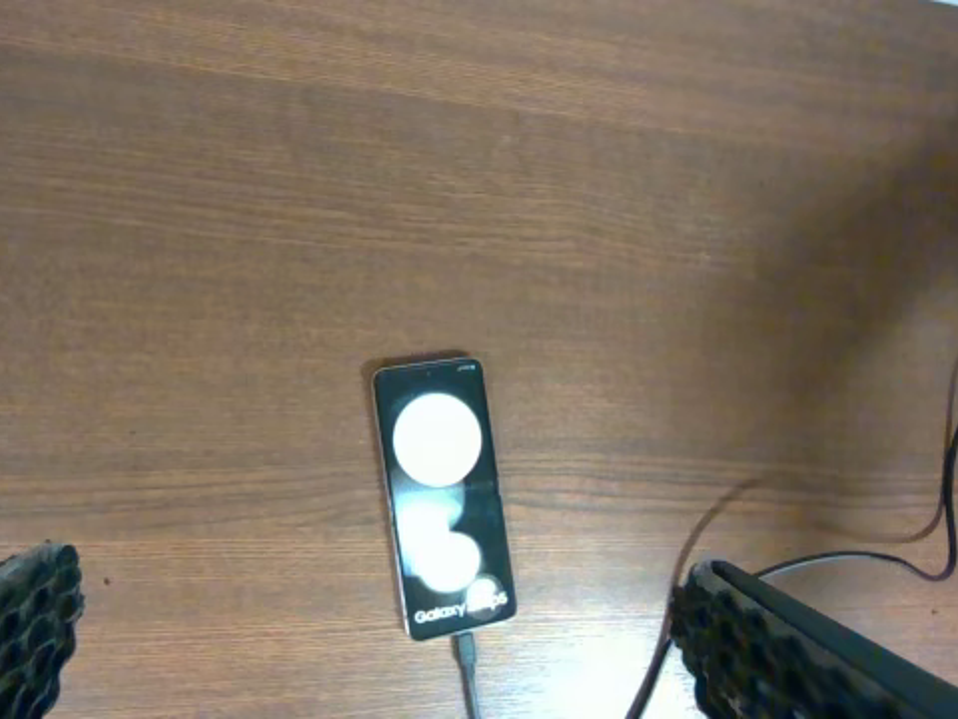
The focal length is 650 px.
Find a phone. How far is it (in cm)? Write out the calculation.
Position in the image: (428, 392)
Opposite edges: (424, 361), (462, 630)
Apparent size = sqrt((462 - 424)^2 + (630 - 361)^2) = 272 px
Actual size: about 16.6 cm
Distance from the camera = focal length * actual size / apparent size = 650 * 16.6 / 272 = 39.7 cm
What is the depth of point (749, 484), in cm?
45.7
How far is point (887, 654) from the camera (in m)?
0.067
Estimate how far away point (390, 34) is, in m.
0.427
